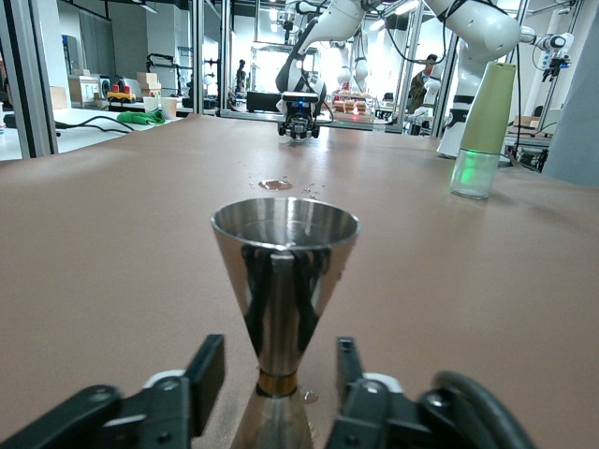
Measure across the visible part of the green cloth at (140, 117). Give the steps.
True span ≈ 16.5 cm
Endpoints: (117, 117), (163, 117)
Span in the image = 163 − 117 = 46 px
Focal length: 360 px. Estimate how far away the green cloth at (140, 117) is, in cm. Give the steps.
Distance = focal length × true span ÷ span in the image = 360 × 16.5 ÷ 46 = 129.1 cm
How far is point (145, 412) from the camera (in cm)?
10.7
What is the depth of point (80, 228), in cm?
38.2
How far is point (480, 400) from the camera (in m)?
0.094
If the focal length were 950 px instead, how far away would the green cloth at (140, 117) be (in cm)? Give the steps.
Distance = focal length × true span ÷ span in the image = 950 × 16.5 ÷ 46 = 340.8 cm
